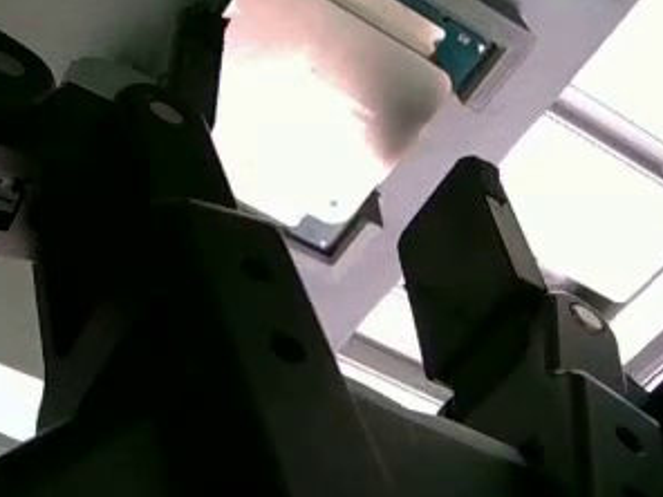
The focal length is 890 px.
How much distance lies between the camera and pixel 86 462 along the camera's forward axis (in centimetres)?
7.0

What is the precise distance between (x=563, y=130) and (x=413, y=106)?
0.04 meters

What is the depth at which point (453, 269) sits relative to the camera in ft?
0.47

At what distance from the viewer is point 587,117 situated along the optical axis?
0.19 metres

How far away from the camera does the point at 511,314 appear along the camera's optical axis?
12.9 cm

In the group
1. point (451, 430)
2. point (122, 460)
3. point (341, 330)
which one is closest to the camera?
point (122, 460)

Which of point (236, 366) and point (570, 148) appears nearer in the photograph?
point (236, 366)

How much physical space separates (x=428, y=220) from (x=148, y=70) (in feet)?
0.20

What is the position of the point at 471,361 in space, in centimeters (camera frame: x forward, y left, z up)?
(13.1, -2.0, -1.6)

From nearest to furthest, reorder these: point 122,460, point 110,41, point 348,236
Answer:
point 122,460 < point 110,41 < point 348,236

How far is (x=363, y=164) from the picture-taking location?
0.17m

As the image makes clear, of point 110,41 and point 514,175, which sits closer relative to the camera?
point 110,41

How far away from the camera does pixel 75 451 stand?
71 millimetres

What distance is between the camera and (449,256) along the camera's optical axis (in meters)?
0.15

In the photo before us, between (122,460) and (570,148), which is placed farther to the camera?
(570,148)

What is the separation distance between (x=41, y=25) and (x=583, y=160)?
115 mm

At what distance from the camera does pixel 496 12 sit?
15.5cm

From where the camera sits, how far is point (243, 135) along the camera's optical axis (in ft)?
0.53

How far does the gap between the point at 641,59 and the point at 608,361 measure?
8.4cm

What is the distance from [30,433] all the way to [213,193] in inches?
6.20

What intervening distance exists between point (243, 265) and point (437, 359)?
53mm

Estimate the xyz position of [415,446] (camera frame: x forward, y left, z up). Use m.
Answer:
(0.089, -0.008, -0.019)

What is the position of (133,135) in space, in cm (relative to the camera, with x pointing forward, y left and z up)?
(10.6, 2.4, 1.4)
